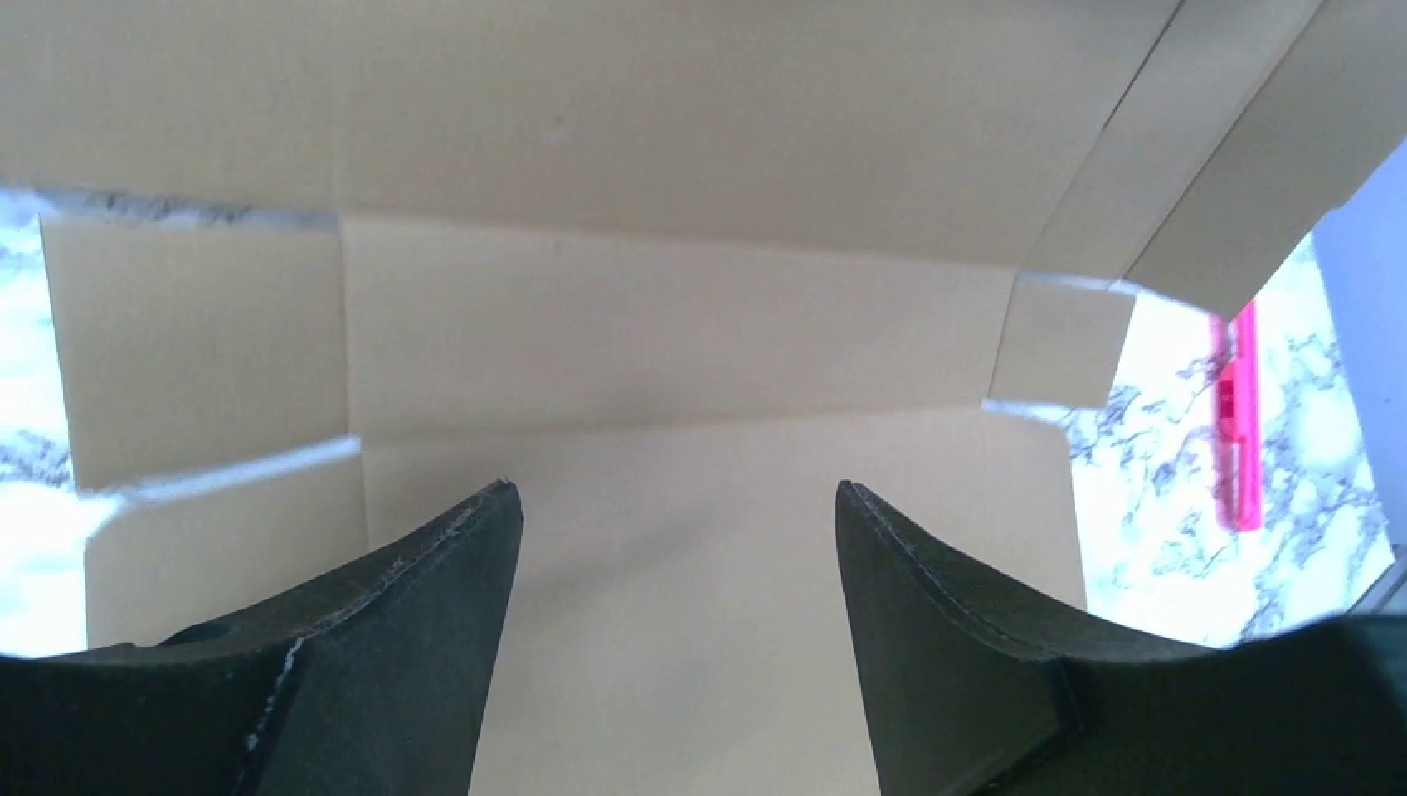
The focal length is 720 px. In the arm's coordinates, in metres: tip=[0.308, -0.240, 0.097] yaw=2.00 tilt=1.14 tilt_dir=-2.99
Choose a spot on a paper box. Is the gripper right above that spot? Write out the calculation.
Paper box: pixel (676, 294)
Spot straight below the gripper: (555, 510)
Offset right in the picture ≈ 0.027 m
Offset up in the picture ≈ 0.064 m
Picture right, in the arm's axes = (cos(yaw), sin(yaw)) = (cos(2.00), sin(2.00)) = (-0.416, 0.909)
Picture up, in the arm's axes = (-sin(yaw), cos(yaw)) = (-0.909, -0.416)
Move = offset right * picture right + offset up * picture up = 0.027 * (-0.416, 0.909) + 0.064 * (-0.909, -0.416) = (-0.069, -0.002) m
New position = tip + move = (0.308, -0.240) + (-0.069, -0.002) = (0.239, -0.242) m
Distance to move = sqrt((-0.069)^2 + (-0.002)^2) = 0.069 m
Lined up (within 0.02 m)? 0.069 >= 0.02, so no
